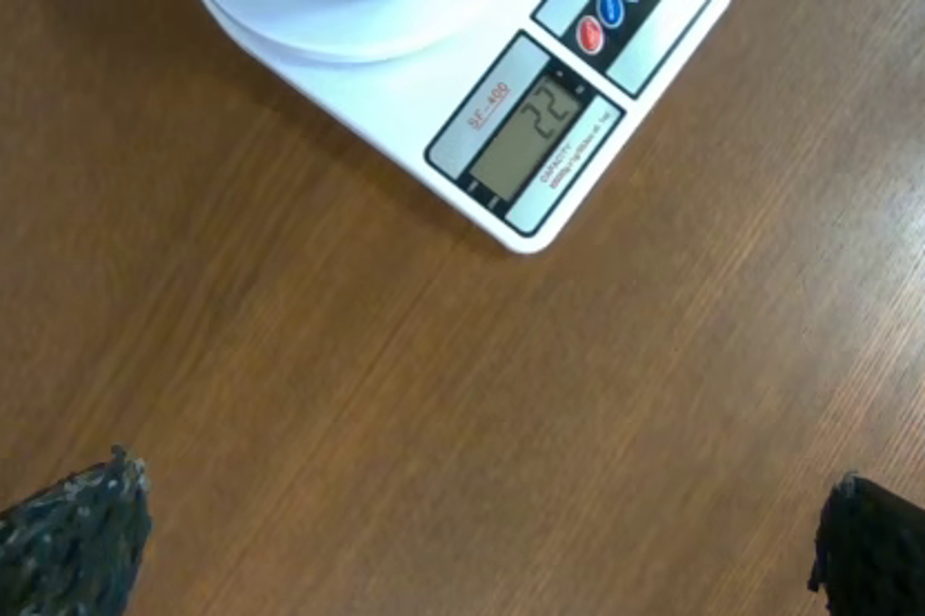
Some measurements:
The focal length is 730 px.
Need the left-right offset of the display at (534, 127) wrt the fingertips. I need it in cm.
Answer:
right by 1.7
Tell me the sideways offset of the scale at (496, 67) relative to the end effector. I need it in cm.
Answer:
right by 0.1
Estimate the distance from the camera to the scale at (496, 67). I need it in cm. Leave out the unit.
Answer:
29.5
